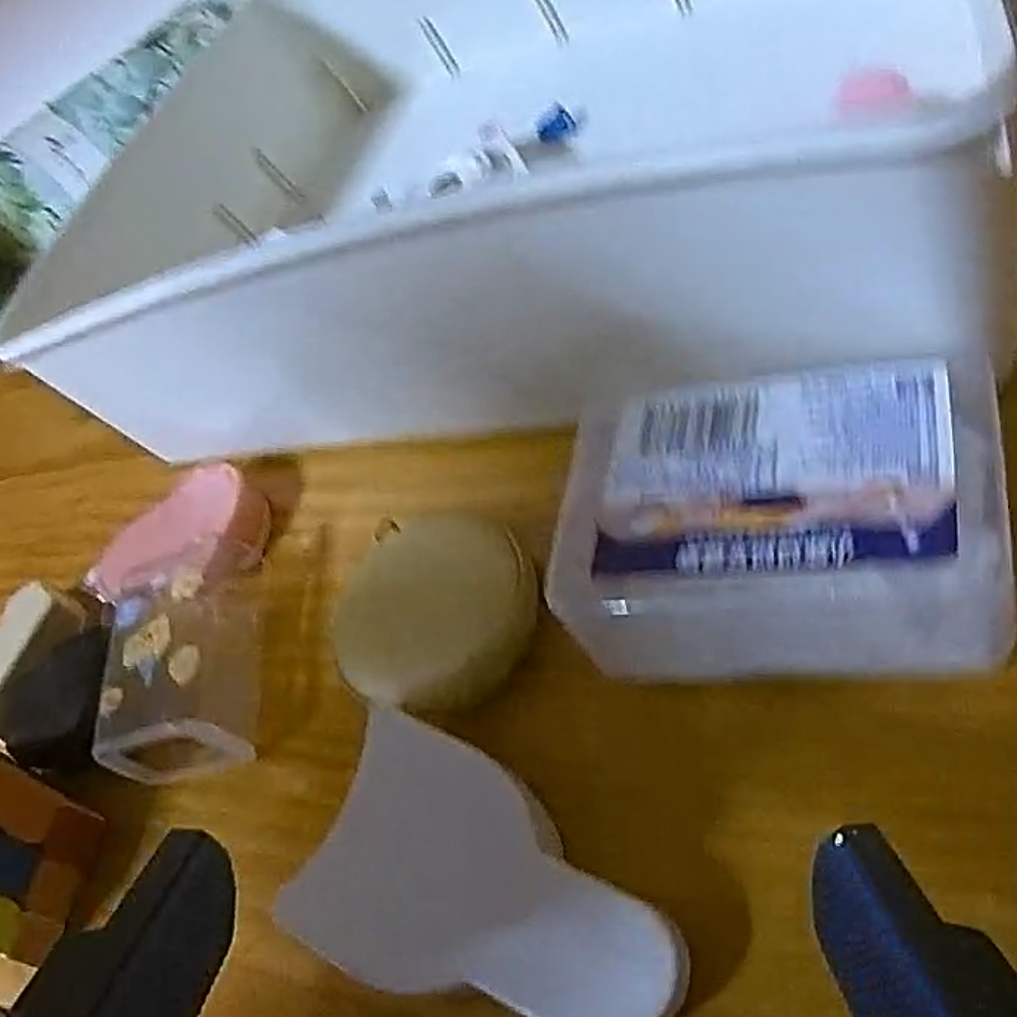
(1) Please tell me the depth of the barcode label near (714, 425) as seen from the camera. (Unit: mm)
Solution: The depth is 177 mm.
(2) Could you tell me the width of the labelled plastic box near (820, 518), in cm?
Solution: I'd say 5.9 cm.
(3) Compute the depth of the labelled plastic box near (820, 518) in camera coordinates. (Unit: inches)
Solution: Estimated at 6.1 in.
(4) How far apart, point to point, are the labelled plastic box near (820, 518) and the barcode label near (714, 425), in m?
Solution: Straight line: 0.033 m.
